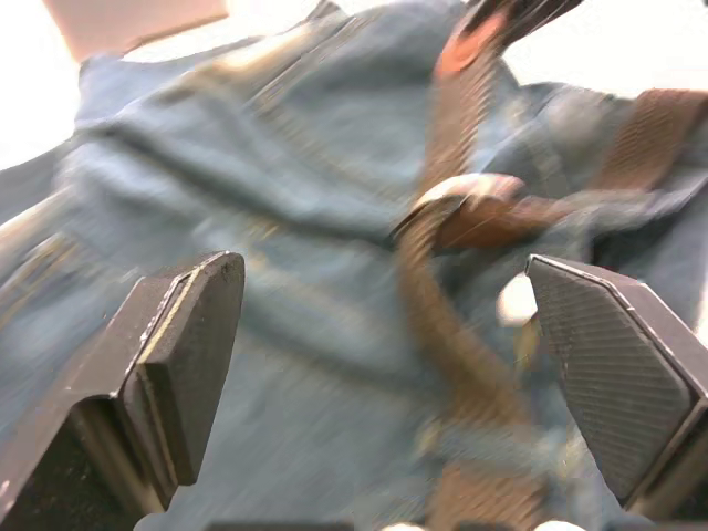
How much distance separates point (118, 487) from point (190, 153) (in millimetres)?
227

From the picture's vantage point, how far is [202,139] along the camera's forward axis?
10.50 inches

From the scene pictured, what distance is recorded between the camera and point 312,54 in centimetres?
30.8

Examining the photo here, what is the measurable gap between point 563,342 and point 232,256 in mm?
74

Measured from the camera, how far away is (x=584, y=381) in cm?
8.4

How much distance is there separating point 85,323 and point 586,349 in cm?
19.7

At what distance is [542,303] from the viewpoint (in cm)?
10.2

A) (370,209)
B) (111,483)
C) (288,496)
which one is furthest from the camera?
(370,209)

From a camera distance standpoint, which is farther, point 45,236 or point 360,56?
point 360,56

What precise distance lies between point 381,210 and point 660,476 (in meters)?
0.18

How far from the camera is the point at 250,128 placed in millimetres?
280

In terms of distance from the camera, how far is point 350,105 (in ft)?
0.98

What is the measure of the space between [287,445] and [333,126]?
7.91 inches

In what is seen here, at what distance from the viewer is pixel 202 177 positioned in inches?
9.81

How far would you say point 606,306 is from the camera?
0.246ft

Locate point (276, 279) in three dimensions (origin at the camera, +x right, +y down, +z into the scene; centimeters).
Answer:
(-3.7, 0.7, 21.0)

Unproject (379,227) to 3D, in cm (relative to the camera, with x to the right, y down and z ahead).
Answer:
(1.4, -1.8, 22.0)

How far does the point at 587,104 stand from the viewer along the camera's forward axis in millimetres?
221

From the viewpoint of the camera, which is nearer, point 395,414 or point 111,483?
point 111,483

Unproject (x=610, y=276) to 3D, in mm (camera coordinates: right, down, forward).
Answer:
(47, 2, 79)

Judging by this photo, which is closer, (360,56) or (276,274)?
(276,274)

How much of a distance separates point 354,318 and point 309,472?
0.07 metres

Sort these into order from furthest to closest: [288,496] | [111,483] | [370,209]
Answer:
[370,209] > [288,496] > [111,483]
